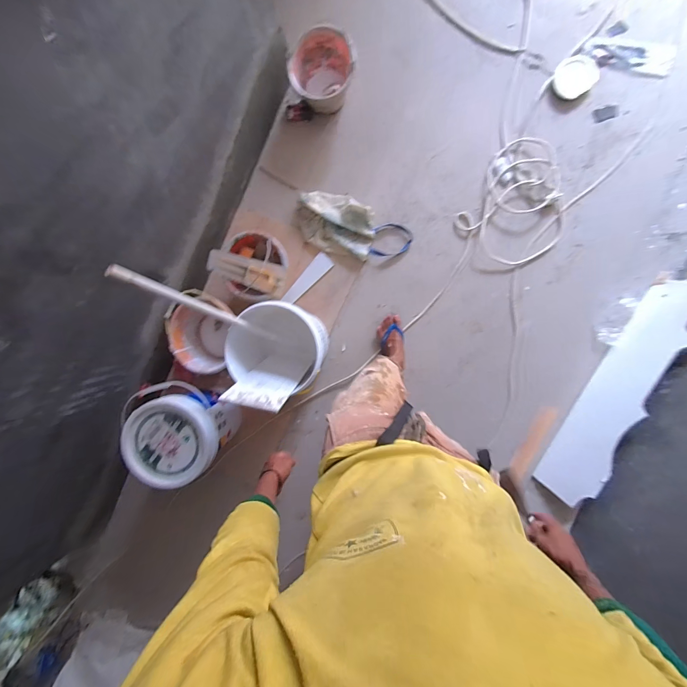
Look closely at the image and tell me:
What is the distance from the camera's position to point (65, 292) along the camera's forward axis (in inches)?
32.12

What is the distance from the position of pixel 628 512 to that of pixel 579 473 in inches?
6.46

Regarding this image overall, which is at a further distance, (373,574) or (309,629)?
(373,574)

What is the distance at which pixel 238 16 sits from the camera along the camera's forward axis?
89.1cm

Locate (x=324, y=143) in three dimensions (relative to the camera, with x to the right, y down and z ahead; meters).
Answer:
(-0.076, -0.819, 1.306)

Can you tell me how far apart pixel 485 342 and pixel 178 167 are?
1.247 meters

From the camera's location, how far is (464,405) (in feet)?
4.460

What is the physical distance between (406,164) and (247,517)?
51.47 inches

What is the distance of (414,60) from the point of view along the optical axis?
1.311m

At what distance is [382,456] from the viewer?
1.555 feet

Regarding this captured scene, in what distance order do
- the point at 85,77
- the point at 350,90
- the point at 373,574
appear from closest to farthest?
the point at 373,574 < the point at 85,77 < the point at 350,90

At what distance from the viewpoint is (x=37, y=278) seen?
2.416 feet

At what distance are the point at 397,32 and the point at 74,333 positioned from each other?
1.636m

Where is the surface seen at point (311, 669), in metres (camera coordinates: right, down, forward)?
(-0.016, 0.168, 0.164)

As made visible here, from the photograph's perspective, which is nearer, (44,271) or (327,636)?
(327,636)

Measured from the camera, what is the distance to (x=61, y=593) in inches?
65.74

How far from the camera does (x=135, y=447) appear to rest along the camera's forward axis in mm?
1104

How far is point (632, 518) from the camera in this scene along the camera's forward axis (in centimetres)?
98.7

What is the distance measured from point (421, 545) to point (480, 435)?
1236 millimetres

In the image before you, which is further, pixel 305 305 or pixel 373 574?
pixel 305 305

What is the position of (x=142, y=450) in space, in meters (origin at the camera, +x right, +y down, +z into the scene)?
(-0.700, 0.374, 1.110)

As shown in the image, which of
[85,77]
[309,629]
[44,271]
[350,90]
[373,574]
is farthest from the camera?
[350,90]

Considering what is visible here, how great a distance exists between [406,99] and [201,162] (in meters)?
0.904
